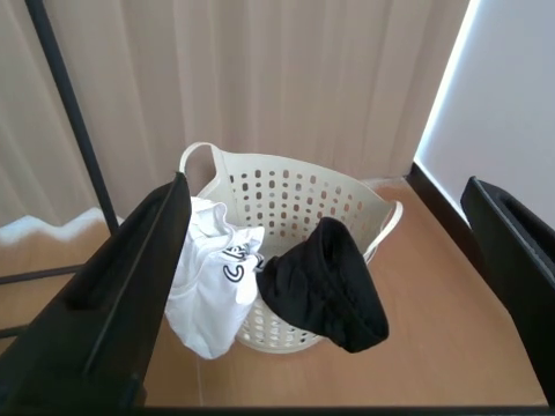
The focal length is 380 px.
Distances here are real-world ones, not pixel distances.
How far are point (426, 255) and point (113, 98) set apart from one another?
97.6 cm

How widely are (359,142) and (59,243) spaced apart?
38.16 inches

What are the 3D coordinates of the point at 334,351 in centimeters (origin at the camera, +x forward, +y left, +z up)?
(89.8, -13.9, -34.6)

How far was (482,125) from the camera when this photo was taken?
3.354 feet

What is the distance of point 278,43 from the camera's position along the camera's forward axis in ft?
3.129

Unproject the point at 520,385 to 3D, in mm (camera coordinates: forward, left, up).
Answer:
(852, -578, -422)

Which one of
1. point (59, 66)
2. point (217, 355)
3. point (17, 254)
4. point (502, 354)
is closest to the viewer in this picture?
point (59, 66)

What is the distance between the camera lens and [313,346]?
0.909 meters

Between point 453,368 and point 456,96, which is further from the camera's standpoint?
point 456,96

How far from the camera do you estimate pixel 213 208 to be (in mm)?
735

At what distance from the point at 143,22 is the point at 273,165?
0.431 metres

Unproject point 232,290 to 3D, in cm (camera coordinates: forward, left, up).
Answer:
(63.7, 7.3, -13.8)

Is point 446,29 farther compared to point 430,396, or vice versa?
point 446,29

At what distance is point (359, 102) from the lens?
113.9 cm

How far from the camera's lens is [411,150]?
1.316m

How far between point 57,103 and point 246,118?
470mm

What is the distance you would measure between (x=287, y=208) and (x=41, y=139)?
0.648 metres

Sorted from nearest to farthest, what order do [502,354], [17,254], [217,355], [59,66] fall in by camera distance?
1. [59,66]
2. [217,355]
3. [502,354]
4. [17,254]

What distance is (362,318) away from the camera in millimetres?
608

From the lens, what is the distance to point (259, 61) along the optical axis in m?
0.969

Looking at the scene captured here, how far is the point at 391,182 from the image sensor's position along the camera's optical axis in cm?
140.2

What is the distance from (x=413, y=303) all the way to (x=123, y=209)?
0.884 meters
